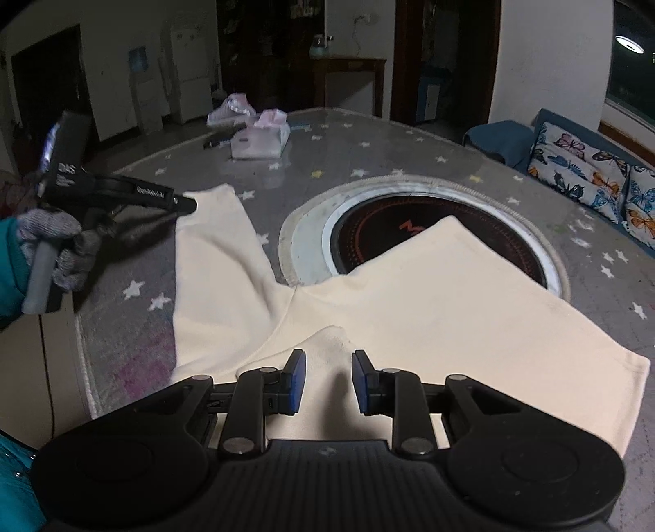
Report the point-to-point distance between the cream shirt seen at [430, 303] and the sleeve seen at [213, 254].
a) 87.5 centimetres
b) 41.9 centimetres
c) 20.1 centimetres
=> c) 20.1 centimetres
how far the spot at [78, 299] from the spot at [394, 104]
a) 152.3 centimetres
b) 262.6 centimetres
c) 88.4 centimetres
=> b) 262.6 centimetres
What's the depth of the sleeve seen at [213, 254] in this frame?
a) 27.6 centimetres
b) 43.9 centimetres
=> a) 27.6 centimetres
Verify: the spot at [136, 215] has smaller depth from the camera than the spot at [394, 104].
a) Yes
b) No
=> a) Yes
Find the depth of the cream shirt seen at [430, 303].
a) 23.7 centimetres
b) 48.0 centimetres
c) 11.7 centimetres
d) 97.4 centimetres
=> a) 23.7 centimetres
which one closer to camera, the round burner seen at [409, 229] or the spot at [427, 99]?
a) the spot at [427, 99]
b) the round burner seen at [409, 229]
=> b) the round burner seen at [409, 229]
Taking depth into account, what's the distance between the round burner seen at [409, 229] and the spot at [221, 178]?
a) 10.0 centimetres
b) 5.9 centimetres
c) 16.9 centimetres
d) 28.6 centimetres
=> d) 28.6 centimetres
